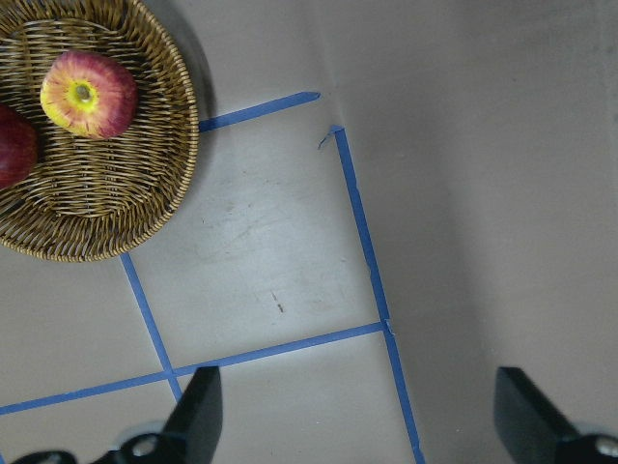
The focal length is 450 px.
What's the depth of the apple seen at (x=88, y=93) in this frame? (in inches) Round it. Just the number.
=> 14
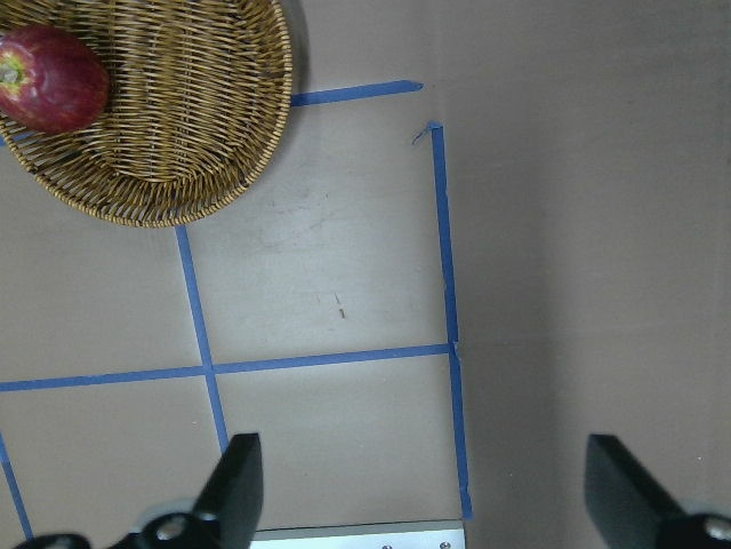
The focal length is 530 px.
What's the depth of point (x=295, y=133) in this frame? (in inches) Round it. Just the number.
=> 18
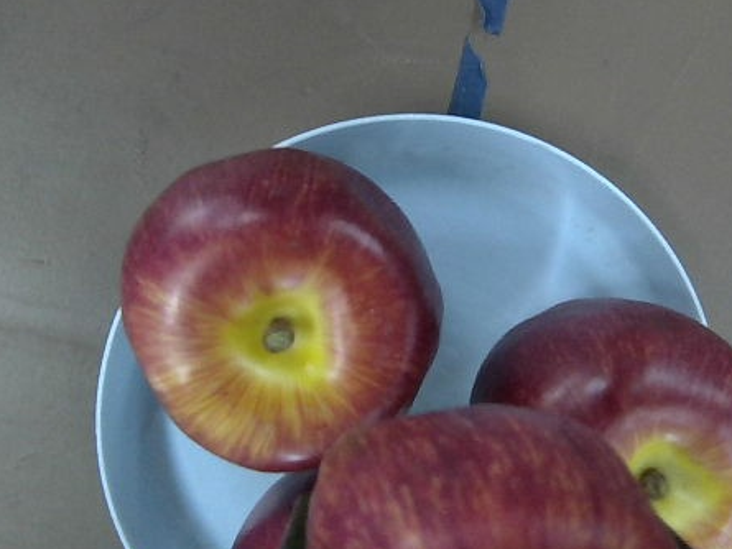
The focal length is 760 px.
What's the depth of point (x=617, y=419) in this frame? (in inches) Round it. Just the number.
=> 7
